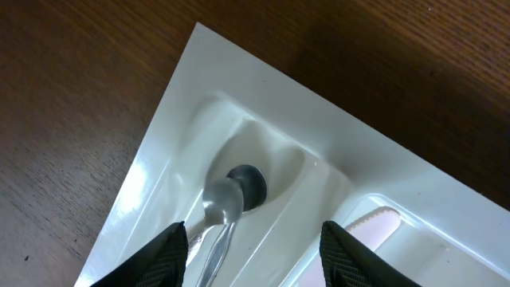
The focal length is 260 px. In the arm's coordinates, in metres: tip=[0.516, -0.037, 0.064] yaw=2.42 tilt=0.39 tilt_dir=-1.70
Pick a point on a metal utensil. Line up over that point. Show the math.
Metal utensil: at (227, 202)
Where the gripper would land: (278, 183)
Gap right in the picture: about -0.024 m
Gap up in the picture: about -0.004 m
Picture right, in the arm's axes = (cos(yaw), sin(yaw)) = (cos(2.42), sin(2.42)) = (-0.751, 0.661)
Picture up, in the arm's axes = (-sin(yaw), cos(yaw)) = (-0.661, -0.751)
Move = gap right * picture right + gap up * picture up = -0.024 * (-0.751, 0.661) + (-0.004) * (-0.661, -0.751) = (0.021, -0.013) m
New position = tip + move = (0.516, -0.037) + (0.021, -0.013) = (0.537, -0.050) m
Distance to move = sqrt(0.021^2 + (-0.013)^2) = 0.025 m
Already lined up (within 0.02 m)? 0.025 >= 0.02, so no
